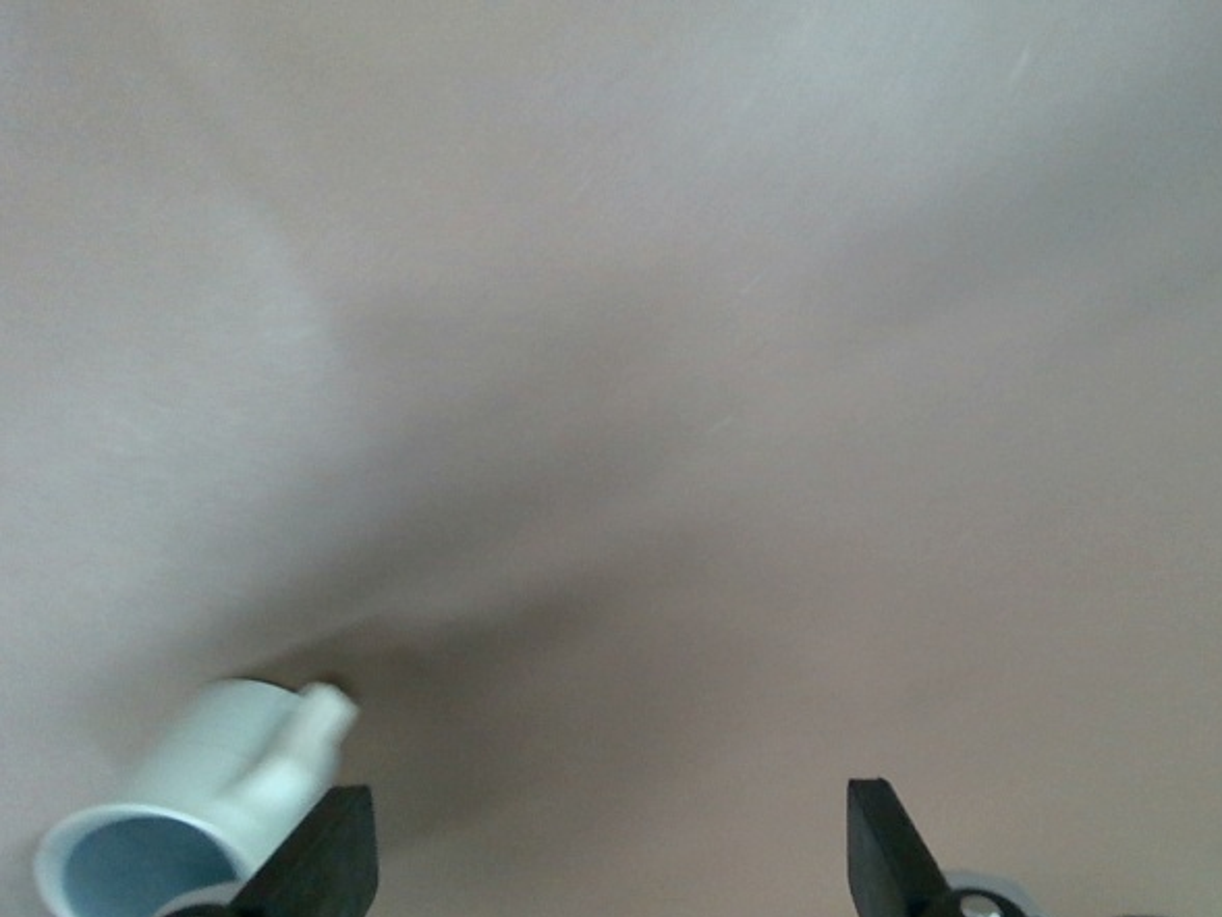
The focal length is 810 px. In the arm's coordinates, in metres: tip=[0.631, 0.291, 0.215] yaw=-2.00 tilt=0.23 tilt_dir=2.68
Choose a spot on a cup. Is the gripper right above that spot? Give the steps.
Cup: at (237, 772)
Where the gripper would land: (644, 468)
Error right in the image ≈ -0.167 m
Error up in the image ≈ -0.103 m
Image right, in the arm's axes = (cos(yaw), sin(yaw)) = (cos(-2.00), sin(-2.00)) = (-0.416, -0.909)
Image up, in the arm's axes = (-sin(yaw), cos(yaw)) = (0.909, -0.416)
Move = error right × image right + error up × image up = -0.167 × (-0.416, -0.909) + (-0.103) × (0.909, -0.416) = (-0.024, 0.195) m
New position = tip + move = (0.631, 0.291) + (-0.024, 0.195) = (0.607, 0.486) m
Distance to move = √((-0.024)² + 0.195²) = 0.196 m
Lined up (within 0.02 m)? 0.196 ≥ 0.02, so no
